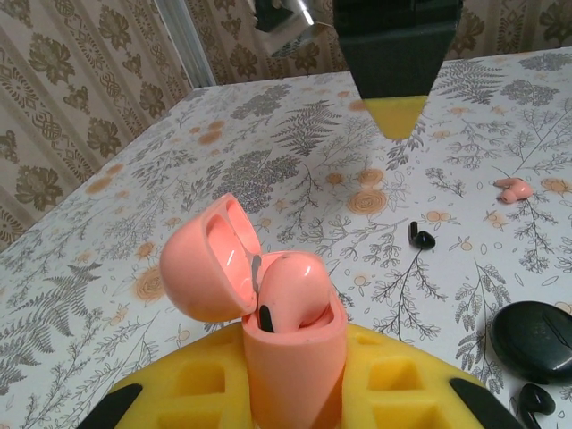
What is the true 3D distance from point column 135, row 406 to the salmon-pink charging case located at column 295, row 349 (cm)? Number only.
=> 2.8
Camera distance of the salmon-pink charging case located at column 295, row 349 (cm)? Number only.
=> 6.0
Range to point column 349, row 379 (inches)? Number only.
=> 2.5
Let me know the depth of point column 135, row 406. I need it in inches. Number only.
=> 2.2
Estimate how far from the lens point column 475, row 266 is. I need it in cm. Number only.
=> 26.2
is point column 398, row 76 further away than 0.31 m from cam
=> No.
